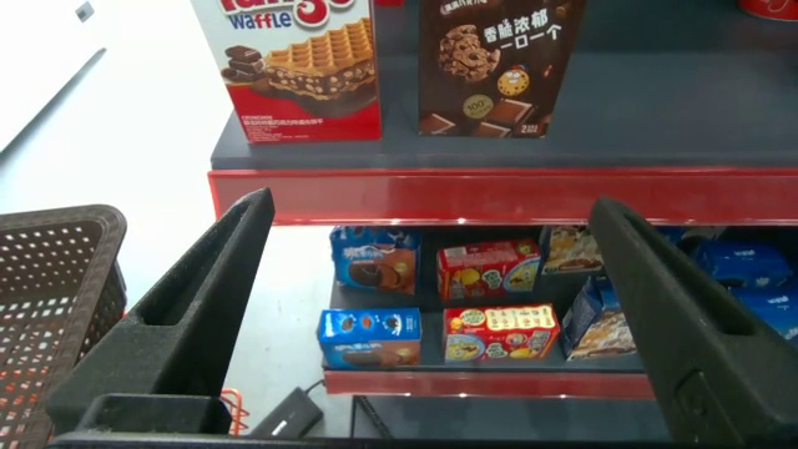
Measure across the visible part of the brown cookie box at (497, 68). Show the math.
Actual span: about 9.1 cm
Endpoints: (418, 67), (566, 69)
Apparent span = sqrt((566 - 418)^2 + (69 - 67)^2) = 148 px
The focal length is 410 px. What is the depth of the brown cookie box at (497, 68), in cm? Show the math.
Depth = focal length * actual span / apparent span = 410 * 9.1 / 148 = 25.2 cm
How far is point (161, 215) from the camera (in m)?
1.63
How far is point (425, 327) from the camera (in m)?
0.64
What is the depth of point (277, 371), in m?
1.20
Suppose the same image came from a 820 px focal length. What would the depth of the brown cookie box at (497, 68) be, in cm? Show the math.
Depth = focal length * actual span / apparent span = 820 * 9.1 / 148 = 50.4 cm
